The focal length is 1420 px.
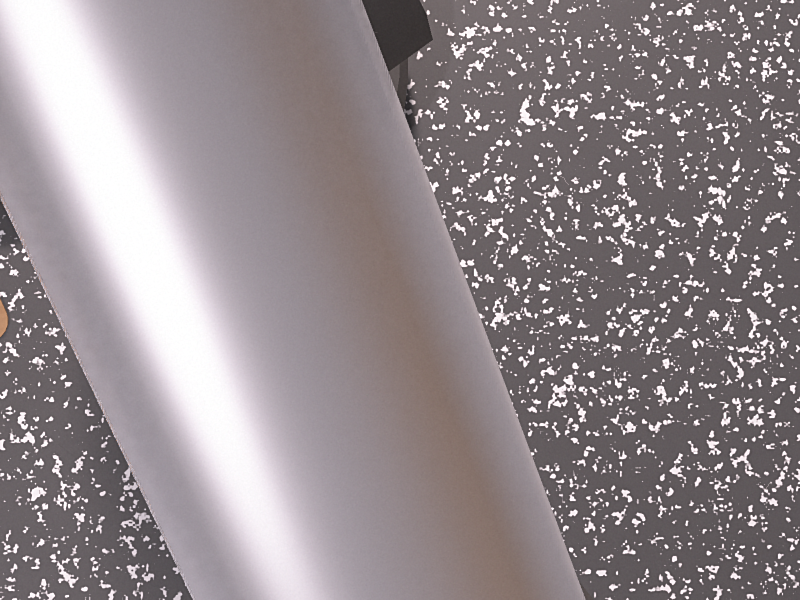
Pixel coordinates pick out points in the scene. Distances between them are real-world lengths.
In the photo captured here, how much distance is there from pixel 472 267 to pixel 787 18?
0.649 feet

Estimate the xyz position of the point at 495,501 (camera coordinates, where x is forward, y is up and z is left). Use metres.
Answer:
(0.297, -0.042, -0.020)

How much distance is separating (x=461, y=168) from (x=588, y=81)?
7.6cm

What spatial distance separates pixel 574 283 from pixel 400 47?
0.603ft

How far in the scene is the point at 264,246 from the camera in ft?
0.861

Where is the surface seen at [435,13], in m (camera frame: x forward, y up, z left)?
(0.694, 0.140, -0.017)

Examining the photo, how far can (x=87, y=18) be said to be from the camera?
9.69 inches

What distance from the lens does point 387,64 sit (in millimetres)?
558

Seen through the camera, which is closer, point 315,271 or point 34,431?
point 315,271

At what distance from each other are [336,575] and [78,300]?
0.245 ft

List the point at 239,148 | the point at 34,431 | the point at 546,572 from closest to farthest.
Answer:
the point at 239,148 → the point at 546,572 → the point at 34,431

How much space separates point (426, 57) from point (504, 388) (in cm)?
40.0

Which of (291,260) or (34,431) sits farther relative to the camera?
(34,431)

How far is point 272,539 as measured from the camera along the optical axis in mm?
282

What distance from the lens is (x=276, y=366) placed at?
0.269m

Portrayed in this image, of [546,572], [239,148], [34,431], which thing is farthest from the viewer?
[34,431]

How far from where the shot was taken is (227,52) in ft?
0.830

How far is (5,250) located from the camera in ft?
2.253

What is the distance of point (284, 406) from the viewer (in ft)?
0.891

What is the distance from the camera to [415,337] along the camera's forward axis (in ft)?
0.920

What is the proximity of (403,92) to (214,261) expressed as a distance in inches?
16.14

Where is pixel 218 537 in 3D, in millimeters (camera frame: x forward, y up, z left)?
(286, -48, 37)
